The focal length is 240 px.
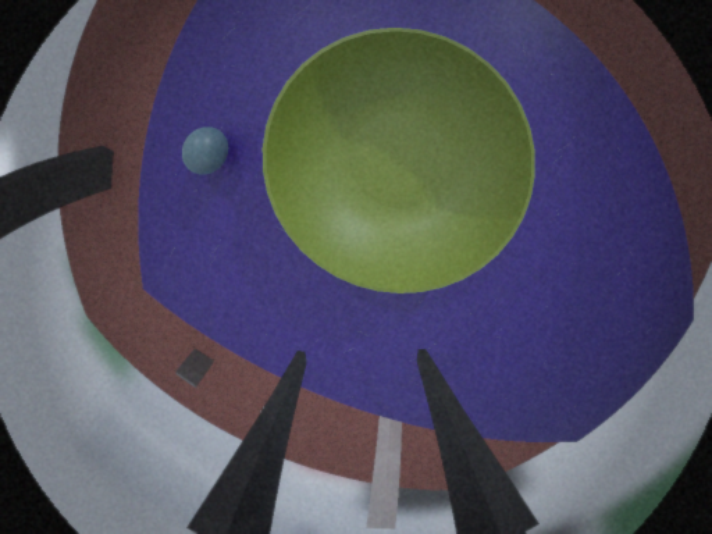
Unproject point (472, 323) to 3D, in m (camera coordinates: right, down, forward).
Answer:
(0.124, 0.060, 0.231)

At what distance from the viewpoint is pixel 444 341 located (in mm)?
246

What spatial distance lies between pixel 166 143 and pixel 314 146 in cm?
19.3

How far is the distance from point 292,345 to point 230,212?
0.174 meters

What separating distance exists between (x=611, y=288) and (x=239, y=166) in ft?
1.500

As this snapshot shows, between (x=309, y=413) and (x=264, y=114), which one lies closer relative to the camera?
(x=264, y=114)

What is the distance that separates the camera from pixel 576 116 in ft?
0.395

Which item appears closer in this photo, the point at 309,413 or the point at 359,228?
the point at 359,228

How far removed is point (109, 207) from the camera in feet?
4.374

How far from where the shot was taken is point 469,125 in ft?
0.462

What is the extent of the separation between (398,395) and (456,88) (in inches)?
13.88

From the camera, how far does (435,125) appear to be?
153mm

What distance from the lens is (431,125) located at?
0.506 ft

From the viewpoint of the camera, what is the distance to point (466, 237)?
0.543 ft

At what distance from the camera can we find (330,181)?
17.9 centimetres

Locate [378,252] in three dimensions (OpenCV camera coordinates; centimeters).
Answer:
(1.8, -1.1, 18.5)

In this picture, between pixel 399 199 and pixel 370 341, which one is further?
pixel 370 341

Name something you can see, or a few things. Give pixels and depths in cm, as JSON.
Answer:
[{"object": "ball", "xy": [205, 150], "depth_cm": 15.0}, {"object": "bowl", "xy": [398, 160], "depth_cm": 17.0}]
